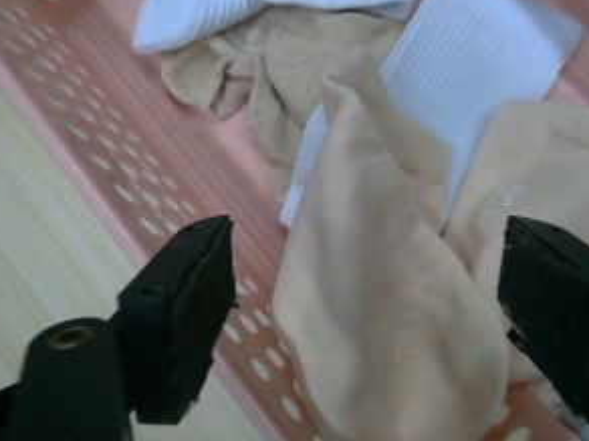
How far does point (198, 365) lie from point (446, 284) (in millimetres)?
104

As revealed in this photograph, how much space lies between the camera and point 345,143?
151 millimetres

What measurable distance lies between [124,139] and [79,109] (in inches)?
0.82

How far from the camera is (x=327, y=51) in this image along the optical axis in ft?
0.643

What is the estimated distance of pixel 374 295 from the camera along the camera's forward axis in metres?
0.152

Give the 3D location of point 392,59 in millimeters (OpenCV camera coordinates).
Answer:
(42, -68, 182)

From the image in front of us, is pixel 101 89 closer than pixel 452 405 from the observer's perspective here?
No

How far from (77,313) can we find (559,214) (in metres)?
0.226

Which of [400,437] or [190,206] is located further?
[190,206]

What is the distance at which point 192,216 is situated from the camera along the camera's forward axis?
0.641 feet

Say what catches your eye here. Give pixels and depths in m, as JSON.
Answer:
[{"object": "white sock", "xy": [491, 59], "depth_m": 0.189}, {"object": "beige sock", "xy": [378, 309], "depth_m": 0.153}]

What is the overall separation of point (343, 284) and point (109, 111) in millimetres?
139

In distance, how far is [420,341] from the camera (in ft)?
0.510

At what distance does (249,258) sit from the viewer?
0.210 m

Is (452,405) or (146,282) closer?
(146,282)

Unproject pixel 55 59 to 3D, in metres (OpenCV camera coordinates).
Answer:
(-0.104, -0.071, 0.199)

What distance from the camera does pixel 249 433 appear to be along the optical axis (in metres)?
0.207

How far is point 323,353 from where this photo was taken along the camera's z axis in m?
0.145
